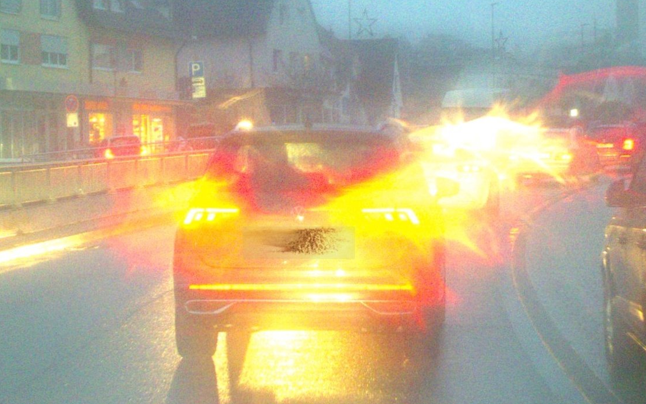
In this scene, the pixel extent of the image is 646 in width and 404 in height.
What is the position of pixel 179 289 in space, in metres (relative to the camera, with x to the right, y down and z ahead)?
(-0.92, 0.55, 12.72)

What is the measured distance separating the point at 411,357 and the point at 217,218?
1.52m

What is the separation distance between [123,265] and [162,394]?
851 millimetres

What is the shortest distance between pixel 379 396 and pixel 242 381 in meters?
0.88

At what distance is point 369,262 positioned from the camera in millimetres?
12620

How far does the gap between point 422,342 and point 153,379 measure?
1.72 m

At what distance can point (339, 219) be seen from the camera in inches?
499

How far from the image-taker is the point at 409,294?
1259 centimetres

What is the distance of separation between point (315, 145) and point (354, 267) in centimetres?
88

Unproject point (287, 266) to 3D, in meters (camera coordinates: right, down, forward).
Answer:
(-0.23, 0.41, 12.70)

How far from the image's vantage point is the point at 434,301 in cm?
1268

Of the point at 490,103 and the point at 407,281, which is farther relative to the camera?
the point at 490,103

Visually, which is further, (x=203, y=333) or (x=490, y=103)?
(x=490, y=103)

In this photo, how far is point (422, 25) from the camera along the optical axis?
12.8 meters

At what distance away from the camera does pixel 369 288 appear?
1260 cm

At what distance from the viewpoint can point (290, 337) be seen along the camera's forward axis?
41.4 feet

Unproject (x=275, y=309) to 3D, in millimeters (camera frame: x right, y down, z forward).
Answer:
(-300, 680, 12646)

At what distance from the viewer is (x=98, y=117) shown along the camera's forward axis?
71.4 metres

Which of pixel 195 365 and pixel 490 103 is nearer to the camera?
pixel 195 365

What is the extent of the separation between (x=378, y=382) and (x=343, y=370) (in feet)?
0.80

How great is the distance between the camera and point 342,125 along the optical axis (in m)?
12.8
